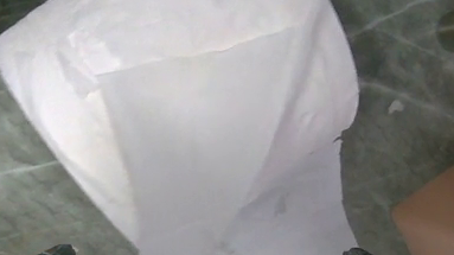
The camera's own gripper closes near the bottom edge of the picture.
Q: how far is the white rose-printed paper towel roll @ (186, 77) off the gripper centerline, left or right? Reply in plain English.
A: 0.9 cm left, more or less.
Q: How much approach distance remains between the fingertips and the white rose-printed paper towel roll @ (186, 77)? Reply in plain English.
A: 3.8 cm in the pointing direction.
